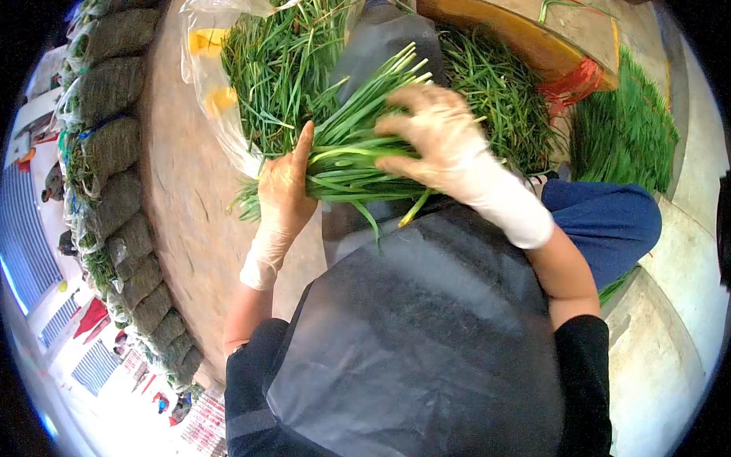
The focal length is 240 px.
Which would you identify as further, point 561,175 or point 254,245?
point 561,175

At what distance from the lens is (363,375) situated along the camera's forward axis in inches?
6.62

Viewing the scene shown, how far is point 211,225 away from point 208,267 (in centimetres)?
33.1

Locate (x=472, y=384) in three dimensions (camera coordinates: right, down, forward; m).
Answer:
(0.083, 0.121, 0.145)

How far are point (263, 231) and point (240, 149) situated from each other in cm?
32.8

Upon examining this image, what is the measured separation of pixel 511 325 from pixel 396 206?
0.236 meters

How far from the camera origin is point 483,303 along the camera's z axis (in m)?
0.210

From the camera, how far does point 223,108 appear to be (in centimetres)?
47.4

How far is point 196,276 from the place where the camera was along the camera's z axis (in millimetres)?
1273

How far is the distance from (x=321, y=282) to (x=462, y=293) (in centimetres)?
15.4

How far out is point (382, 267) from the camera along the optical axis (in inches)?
10.98

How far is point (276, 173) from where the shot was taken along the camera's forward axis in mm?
292

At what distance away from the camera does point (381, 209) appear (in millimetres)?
361

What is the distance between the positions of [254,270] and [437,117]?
12.07 inches

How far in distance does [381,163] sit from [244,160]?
42.6 cm

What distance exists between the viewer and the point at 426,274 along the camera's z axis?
25.8 centimetres

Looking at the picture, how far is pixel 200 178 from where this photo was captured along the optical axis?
37.38 inches

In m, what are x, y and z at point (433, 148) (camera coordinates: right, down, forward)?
(0.063, -0.074, 0.209)

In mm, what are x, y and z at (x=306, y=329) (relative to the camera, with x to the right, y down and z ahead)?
(-57, 96, 212)
